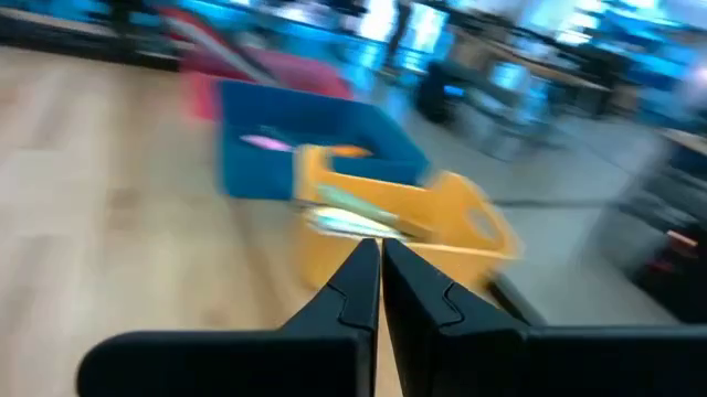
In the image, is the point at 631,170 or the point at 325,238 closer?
the point at 325,238

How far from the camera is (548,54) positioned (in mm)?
3282

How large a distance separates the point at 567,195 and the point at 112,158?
3286 millimetres

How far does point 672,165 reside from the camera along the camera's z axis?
90.12 inches

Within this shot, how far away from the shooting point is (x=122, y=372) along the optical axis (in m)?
0.04

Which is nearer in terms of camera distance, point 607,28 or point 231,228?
point 231,228

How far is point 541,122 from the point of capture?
130.29 inches

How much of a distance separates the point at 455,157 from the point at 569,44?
180.0 centimetres

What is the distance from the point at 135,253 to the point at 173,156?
0.16 m

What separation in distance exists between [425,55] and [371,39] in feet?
1.89

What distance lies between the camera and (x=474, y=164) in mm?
2919

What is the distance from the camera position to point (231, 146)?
1.165ft

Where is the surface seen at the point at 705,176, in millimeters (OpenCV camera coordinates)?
(2173, -112, 2191)

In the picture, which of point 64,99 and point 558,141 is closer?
point 64,99

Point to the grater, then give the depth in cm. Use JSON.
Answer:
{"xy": [347, 223], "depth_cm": 26.9}

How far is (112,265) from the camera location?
28.1cm

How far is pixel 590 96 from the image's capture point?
3677 millimetres

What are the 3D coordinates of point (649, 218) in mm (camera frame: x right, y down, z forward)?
(2031, 161, 2430)
